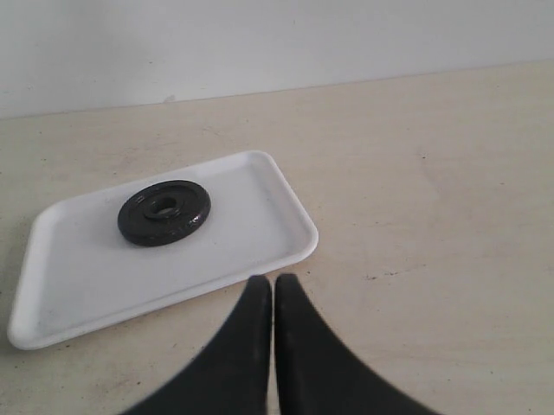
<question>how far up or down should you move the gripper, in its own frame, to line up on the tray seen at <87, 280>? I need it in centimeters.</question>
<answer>Down 13.8 cm</answer>
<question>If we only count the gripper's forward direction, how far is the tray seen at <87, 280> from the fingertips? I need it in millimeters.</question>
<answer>Roughly 231 mm</answer>
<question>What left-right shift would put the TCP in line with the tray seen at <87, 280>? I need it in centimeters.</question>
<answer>Left 16.4 cm</answer>
